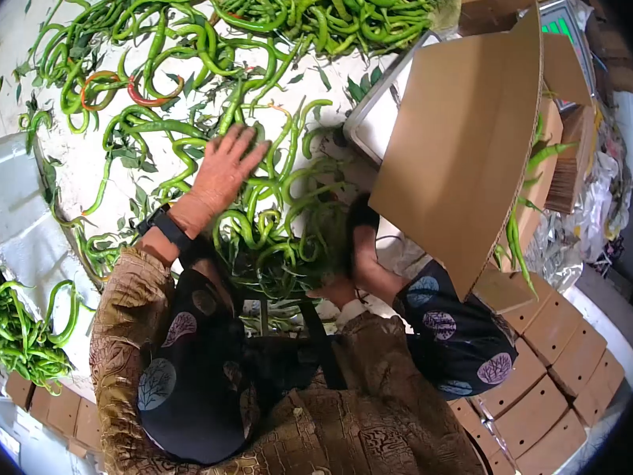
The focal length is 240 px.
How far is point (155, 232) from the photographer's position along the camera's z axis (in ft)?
0.913

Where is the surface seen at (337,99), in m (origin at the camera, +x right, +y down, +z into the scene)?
(0.047, -0.287, 0.450)

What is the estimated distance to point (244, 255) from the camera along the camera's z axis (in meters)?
0.559

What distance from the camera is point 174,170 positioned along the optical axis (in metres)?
0.422

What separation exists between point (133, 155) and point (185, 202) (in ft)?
0.706

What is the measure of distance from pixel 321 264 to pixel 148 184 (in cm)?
43.9

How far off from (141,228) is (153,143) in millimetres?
209

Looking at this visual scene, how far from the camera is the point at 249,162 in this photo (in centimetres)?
38.3

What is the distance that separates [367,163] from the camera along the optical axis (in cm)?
54.9

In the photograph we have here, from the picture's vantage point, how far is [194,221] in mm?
314

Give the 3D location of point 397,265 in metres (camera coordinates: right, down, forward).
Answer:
(0.244, 0.084, 0.705)

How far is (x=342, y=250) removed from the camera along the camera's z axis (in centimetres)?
58.9

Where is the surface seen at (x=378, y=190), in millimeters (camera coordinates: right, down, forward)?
(116, -87, 440)

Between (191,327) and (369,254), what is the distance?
0.428 meters

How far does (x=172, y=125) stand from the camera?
358 mm

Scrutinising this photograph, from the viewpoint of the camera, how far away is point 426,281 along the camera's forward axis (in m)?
0.439
